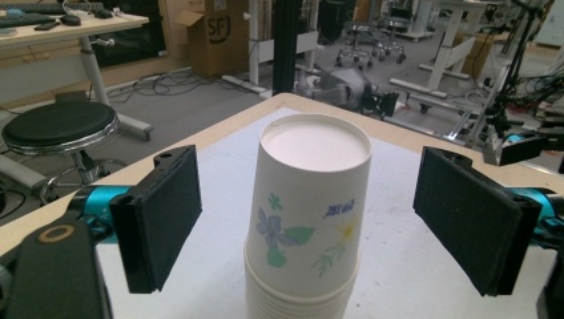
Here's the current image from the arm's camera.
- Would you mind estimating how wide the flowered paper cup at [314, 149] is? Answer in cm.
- 5.4cm
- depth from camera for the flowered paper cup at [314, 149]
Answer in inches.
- 5.5in
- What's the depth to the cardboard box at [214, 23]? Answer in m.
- 2.290m
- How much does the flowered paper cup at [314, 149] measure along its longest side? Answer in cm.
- 9.9cm
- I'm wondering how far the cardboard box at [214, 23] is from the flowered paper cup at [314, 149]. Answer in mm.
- 2468mm
